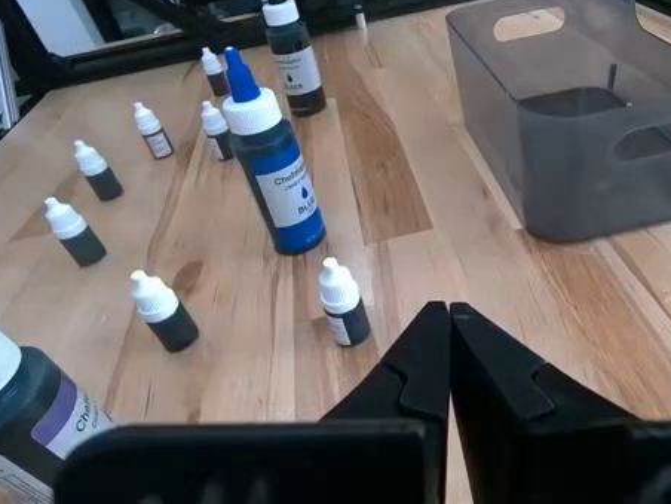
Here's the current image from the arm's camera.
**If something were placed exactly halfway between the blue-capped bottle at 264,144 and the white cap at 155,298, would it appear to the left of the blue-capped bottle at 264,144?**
yes

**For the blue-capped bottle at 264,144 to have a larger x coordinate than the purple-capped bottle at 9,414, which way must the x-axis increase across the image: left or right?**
right

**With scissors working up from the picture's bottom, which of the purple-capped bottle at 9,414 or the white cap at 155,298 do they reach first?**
the purple-capped bottle

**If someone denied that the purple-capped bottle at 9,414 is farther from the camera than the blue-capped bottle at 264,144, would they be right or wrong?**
right

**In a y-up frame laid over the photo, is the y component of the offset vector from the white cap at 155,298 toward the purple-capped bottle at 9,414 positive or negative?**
negative

